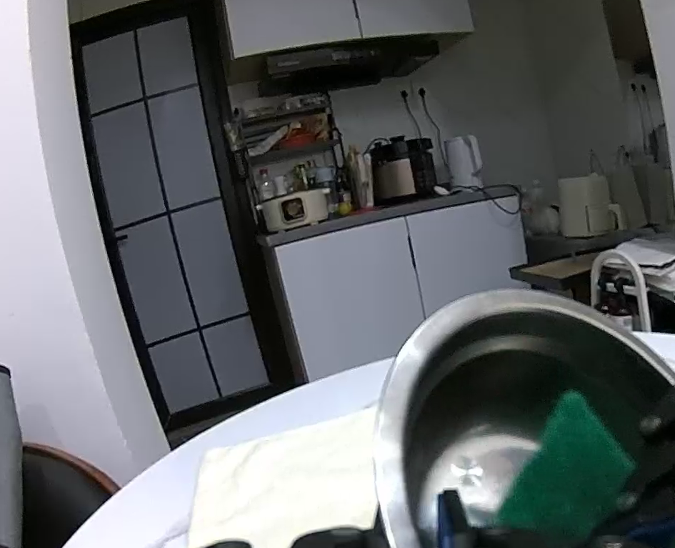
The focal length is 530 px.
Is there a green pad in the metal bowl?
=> Yes, there is.
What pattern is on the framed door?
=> It has a grid of dark bars dividing it into pale panels.
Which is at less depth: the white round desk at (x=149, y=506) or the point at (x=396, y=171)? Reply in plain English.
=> The closer one is the white round desk.
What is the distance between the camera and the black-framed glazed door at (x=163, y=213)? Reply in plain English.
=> Maybe 2.18 meters.
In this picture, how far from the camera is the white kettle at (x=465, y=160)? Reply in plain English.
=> Roughly 2.10 meters.
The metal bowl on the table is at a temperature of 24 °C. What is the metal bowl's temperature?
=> The metal bowl is at 24 °C.
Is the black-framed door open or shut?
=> The black-framed door is shut.
